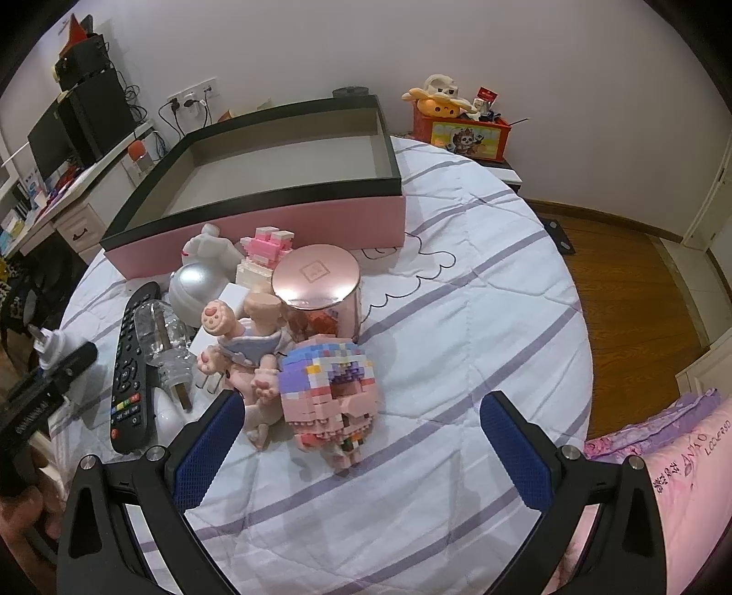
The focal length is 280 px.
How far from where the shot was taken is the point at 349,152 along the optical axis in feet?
0.965

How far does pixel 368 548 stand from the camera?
0.105 metres

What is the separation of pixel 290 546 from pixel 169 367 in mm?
130

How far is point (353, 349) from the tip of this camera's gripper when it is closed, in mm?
21

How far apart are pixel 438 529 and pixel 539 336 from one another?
0.133 metres

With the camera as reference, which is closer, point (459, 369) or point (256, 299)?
point (256, 299)

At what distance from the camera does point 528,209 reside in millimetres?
230

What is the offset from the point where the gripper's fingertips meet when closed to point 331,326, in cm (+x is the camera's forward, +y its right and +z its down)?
(1.2, -1.6, -3.0)

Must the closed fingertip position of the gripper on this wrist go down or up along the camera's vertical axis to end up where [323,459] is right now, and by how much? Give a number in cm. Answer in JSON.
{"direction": "down", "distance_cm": 3.9}

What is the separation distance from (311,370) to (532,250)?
199mm

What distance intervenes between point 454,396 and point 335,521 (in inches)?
3.67

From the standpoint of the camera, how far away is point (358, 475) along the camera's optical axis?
0.127 m

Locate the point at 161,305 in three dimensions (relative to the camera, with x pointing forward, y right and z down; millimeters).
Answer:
(160, -137, -5)

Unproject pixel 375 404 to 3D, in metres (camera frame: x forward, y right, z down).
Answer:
(0.139, 0.007, 0.046)

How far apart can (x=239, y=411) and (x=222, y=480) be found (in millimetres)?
68

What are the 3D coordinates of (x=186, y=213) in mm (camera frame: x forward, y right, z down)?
(170, -128, -73)

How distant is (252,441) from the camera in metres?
0.134

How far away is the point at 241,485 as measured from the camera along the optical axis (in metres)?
0.125

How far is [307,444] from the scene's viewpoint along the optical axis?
0.107m

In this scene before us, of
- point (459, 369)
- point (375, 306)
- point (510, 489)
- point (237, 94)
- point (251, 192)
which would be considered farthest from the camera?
point (237, 94)

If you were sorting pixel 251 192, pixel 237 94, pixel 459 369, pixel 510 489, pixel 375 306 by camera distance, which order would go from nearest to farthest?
pixel 510 489, pixel 459 369, pixel 375 306, pixel 251 192, pixel 237 94

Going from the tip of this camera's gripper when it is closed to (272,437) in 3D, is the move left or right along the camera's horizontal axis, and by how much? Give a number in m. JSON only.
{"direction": "left", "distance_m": 0.050}

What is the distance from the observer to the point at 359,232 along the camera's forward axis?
0.639ft

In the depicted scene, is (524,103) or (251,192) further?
(524,103)

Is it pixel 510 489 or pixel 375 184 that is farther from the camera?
pixel 375 184

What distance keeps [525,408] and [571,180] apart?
5.241ft

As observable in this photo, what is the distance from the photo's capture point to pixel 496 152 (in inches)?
32.09
